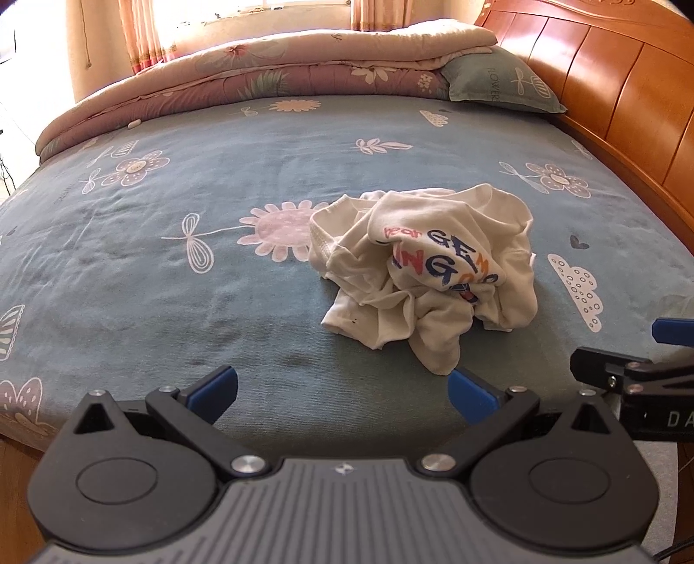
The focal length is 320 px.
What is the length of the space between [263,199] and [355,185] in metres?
0.145

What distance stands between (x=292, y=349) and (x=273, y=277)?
0.095 meters

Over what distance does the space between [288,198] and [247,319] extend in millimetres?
228

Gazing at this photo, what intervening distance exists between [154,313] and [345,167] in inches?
15.33

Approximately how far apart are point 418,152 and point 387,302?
0.427 metres

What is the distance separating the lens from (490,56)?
79.6 cm

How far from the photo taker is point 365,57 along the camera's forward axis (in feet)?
2.796

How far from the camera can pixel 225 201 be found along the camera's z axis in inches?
18.12

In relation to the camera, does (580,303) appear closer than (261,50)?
Yes

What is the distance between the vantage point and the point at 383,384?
0.273 m

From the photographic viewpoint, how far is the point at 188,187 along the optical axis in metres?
0.496

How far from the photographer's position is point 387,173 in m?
0.520

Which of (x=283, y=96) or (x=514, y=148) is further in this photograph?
(x=283, y=96)

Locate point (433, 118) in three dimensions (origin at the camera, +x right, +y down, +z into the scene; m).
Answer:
(0.238, -0.461, 0.744)

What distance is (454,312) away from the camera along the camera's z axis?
0.819ft

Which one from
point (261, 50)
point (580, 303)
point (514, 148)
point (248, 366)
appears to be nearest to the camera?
point (248, 366)

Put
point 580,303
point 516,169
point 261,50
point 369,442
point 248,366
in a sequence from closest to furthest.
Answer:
point 369,442 → point 248,366 → point 580,303 → point 516,169 → point 261,50

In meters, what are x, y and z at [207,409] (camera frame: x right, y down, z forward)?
(-0.052, 0.044, 0.109)

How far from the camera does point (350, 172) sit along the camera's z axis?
0.522 metres

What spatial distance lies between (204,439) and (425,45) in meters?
1.176

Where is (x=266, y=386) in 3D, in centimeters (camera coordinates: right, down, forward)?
(-6.8, 8.3, 27.1)

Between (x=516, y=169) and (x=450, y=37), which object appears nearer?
(x=516, y=169)

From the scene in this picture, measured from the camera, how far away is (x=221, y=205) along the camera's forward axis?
17.82 inches
